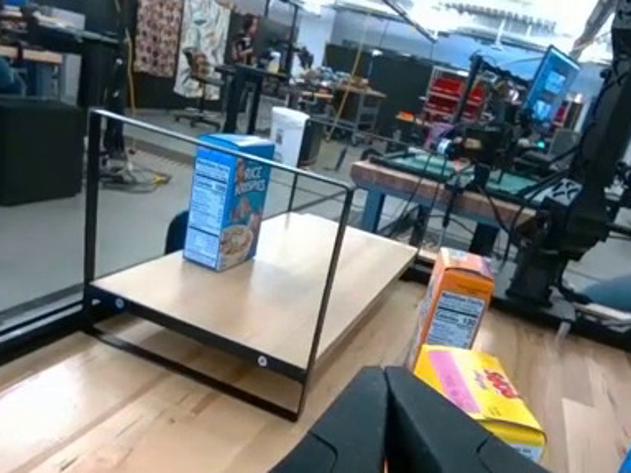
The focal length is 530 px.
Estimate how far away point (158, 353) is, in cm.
43.6
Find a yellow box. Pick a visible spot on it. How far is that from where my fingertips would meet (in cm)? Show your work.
Where the fingertips would meet: pixel (390, 393), depth ≈ 11.0 cm
Yellow box: pixel (462, 371), depth ≈ 25.2 cm
Ahead = object depth - fingertip depth = 25.2 - 11.0 = 14.2 cm
Right of the fingertips ≈ 4.8 cm
Down from the fingertips ≈ 1.5 cm
Distance = √(ahead² + right² + down²) = √(14.2² + 4.8² + 1.5²) = 15.1 cm
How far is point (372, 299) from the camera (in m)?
0.539
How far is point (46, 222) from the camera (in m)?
3.011
